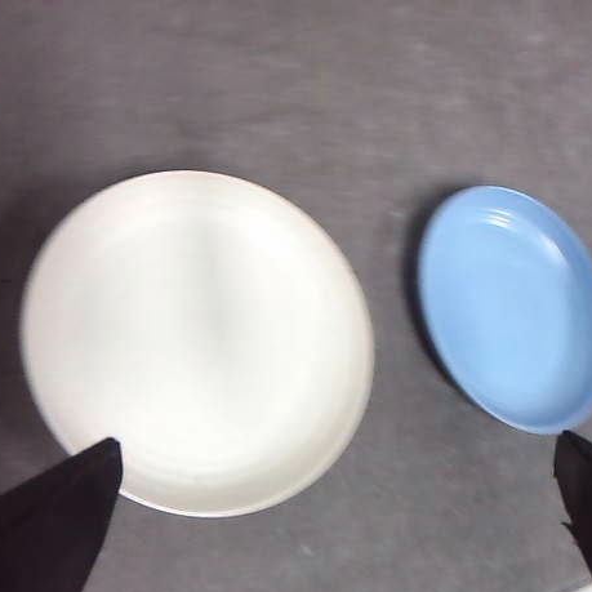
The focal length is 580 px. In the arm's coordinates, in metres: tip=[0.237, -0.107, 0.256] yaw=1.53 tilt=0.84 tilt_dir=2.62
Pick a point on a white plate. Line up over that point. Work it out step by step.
White plate: at (196, 341)
Where the gripper would land: (148, 502)
Gap right in the image ≈ 0.019 m
Gap up in the image ≈ 0.094 m
Image right, in the arm's axes = (cos(yaw), sin(yaw)) = (cos(1.53), sin(1.53)) = (0.041, 0.999)
Image up, in the arm's axes = (-sin(yaw), cos(yaw)) = (-0.999, 0.041)
Move = gap right × image right + gap up × image up = 0.019 × (0.041, 0.999) + 0.094 × (-0.999, 0.041) = (-0.093, 0.023) m
Target = tip + move = (0.237, -0.107) + (-0.093, 0.023) = (0.144, -0.084) m
Distance to move = √((-0.093)² + 0.023²) = 0.096 m
Lined up before moving (within 0.02 m)? 0.096 ≥ 0.02, so no
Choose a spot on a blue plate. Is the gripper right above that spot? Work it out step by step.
Blue plate: at (515, 308)
Where the gripper would land: (148, 502)
Gap right in the image ≈ 0.280 m
Gap up in the image ≈ 0.159 m
Image right, in the arm's axes = (cos(yaw), sin(yaw)) = (cos(1.53), sin(1.53)) = (0.041, 0.999)
Image up, in the arm's axes = (-sin(yaw), cos(yaw)) = (-0.999, 0.041)
Move = gap right × image right + gap up × image up = 0.280 × (0.041, 0.999) + 0.159 × (-0.999, 0.041) = (-0.147, 0.286) m
Target = tip + move = (0.237, -0.107) + (-0.147, 0.286) = (0.090, 0.179) m
Distance to move = √((-0.147)² + 0.286²) = 0.322 m
Lined up (within 0.02 m)? 0.322 ≥ 0.02, so no
